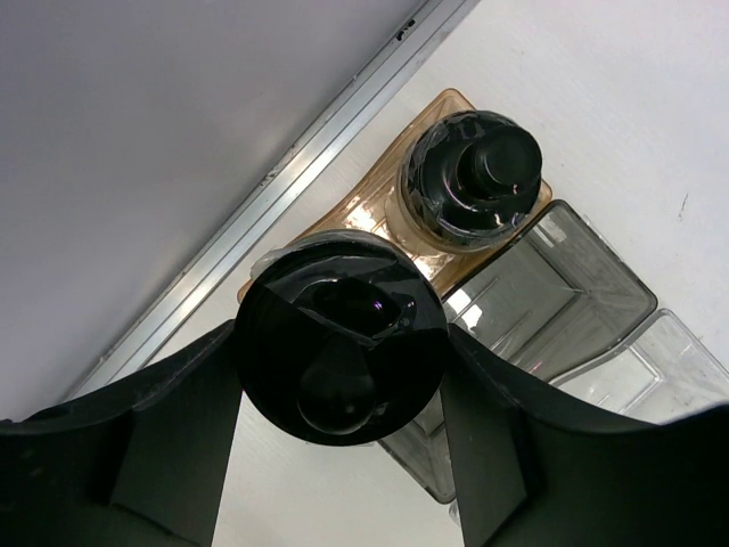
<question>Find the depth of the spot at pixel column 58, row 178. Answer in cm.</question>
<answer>16.7 centimeters.</answer>
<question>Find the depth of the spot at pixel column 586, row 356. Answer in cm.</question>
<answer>24.4 centimeters.</answer>
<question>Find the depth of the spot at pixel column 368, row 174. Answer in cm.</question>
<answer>29.1 centimeters.</answer>
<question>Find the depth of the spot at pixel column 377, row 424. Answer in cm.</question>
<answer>12.2 centimeters.</answer>
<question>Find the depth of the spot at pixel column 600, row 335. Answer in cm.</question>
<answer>25.1 centimeters.</answer>
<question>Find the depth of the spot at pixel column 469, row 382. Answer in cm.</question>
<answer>10.3 centimeters.</answer>
